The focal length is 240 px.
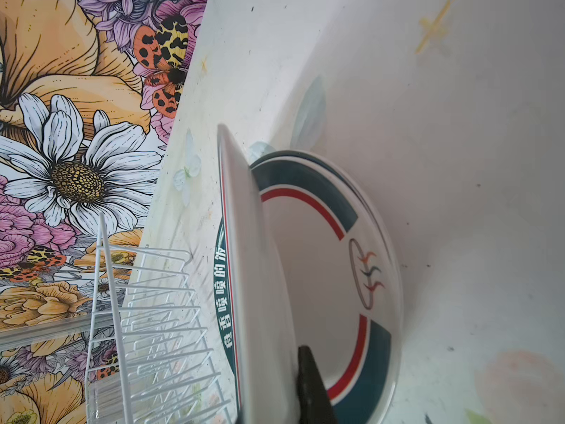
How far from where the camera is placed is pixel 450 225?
119 millimetres

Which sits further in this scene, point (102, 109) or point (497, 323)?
point (102, 109)

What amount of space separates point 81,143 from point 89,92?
9.5 centimetres

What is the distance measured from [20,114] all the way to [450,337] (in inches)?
22.41

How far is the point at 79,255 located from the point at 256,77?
666mm

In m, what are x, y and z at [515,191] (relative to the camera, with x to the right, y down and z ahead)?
(0.101, -0.008, 0.102)

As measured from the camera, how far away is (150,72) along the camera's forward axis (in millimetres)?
398

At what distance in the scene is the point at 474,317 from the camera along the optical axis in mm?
110

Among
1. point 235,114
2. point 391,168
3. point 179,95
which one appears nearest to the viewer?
point 391,168

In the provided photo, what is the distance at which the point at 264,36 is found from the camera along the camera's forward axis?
0.790ft

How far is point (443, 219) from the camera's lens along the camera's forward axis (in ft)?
0.40

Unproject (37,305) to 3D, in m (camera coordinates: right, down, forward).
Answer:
(-0.725, 0.260, 0.697)

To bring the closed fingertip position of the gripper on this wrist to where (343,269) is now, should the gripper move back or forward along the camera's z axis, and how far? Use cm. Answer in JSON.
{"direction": "forward", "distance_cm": 4.3}

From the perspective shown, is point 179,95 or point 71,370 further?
point 71,370

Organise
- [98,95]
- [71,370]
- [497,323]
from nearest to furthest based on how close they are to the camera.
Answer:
1. [497,323]
2. [98,95]
3. [71,370]

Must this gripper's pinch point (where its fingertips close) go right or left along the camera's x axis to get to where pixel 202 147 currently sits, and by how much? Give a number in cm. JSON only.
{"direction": "left", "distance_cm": 11.4}

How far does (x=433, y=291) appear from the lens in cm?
12.3

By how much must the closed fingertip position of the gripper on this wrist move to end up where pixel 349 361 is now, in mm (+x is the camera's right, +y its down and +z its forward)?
(37, 22, 34)

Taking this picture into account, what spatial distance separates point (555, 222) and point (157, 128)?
53.5 centimetres

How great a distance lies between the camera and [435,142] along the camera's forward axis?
126mm

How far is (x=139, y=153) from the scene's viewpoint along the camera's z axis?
1.603 feet

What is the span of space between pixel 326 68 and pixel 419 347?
0.18 meters

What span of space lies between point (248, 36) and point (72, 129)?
348mm

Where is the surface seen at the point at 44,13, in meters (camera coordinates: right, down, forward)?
(-0.289, -0.227, 0.306)

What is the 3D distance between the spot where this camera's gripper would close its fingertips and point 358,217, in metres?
0.07

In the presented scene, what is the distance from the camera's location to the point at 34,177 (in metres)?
0.44

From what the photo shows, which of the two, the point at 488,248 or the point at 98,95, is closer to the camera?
the point at 488,248
